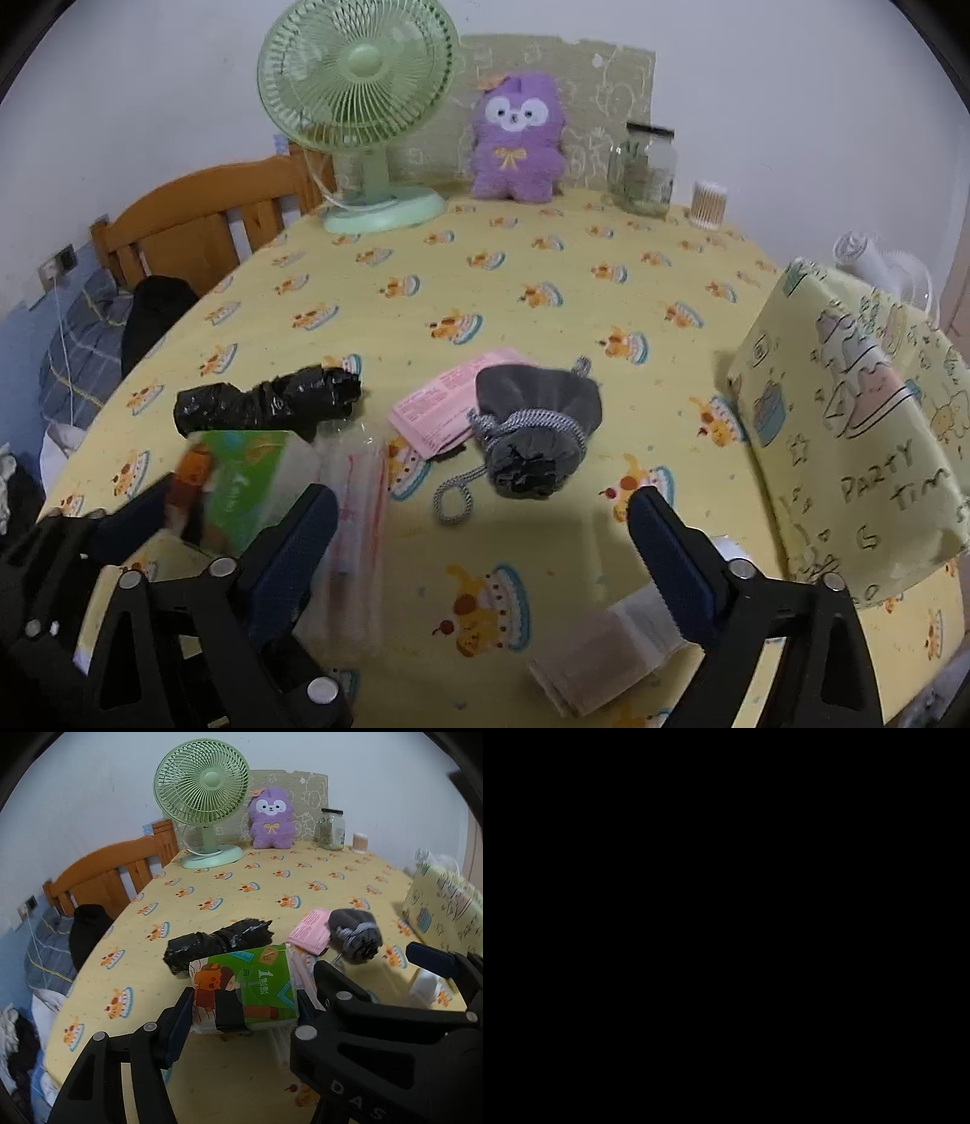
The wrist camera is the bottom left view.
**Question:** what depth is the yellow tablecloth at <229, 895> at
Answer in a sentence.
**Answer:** The range from the camera to the yellow tablecloth at <229, 895> is 29cm.

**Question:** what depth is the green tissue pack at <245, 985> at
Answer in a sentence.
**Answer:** The range from the camera to the green tissue pack at <245, 985> is 11cm.

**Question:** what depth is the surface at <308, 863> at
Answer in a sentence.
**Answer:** The range from the camera to the surface at <308, 863> is 39cm.

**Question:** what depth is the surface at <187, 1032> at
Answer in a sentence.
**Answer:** The range from the camera to the surface at <187, 1032> is 9cm.

